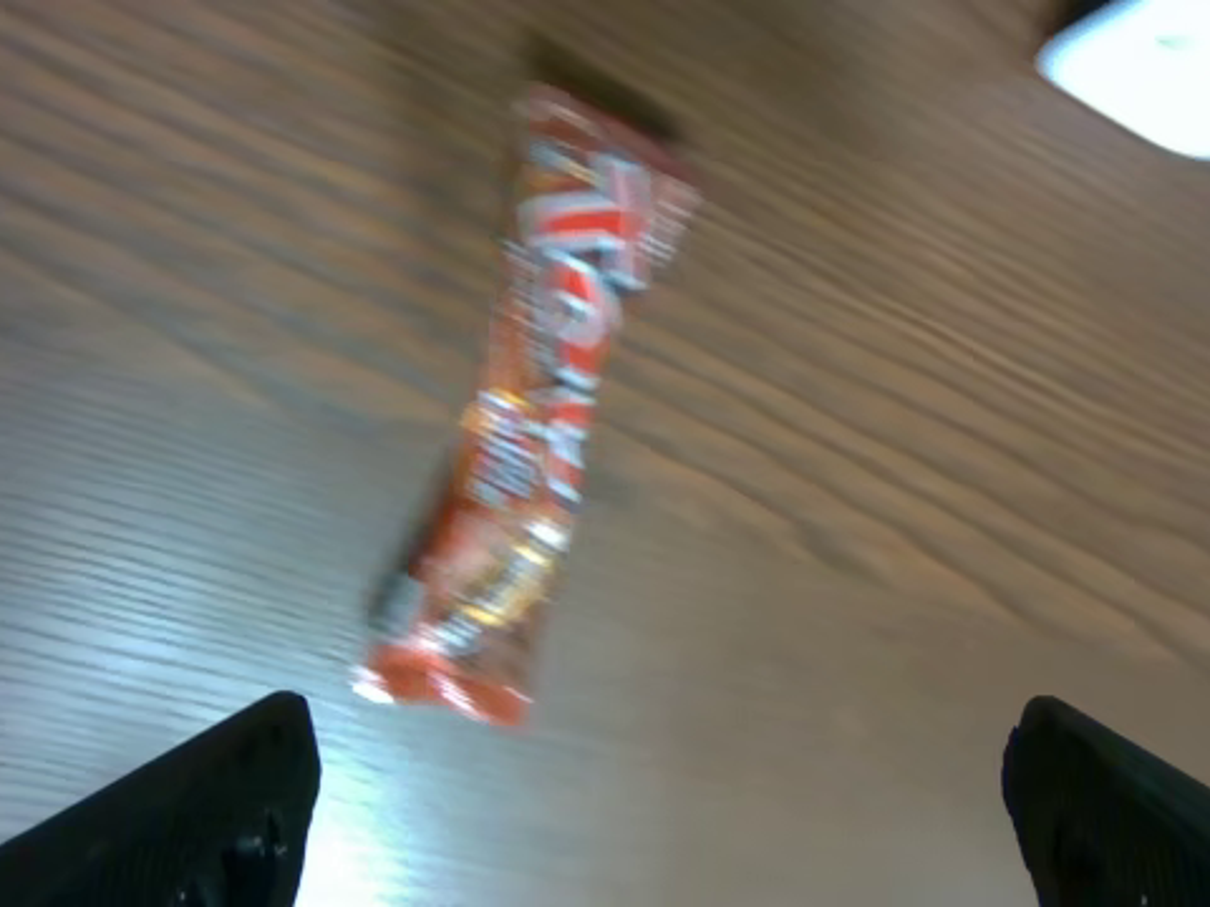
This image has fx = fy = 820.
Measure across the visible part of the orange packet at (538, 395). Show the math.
Real size ≈ 18.5 cm
Edges: (450, 707), (624, 94)
Apparent size = √((624 − 450)² + (707 − 94)²) = 637 px
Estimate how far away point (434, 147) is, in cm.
22.3
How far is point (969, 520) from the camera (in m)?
0.305
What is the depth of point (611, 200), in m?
0.207
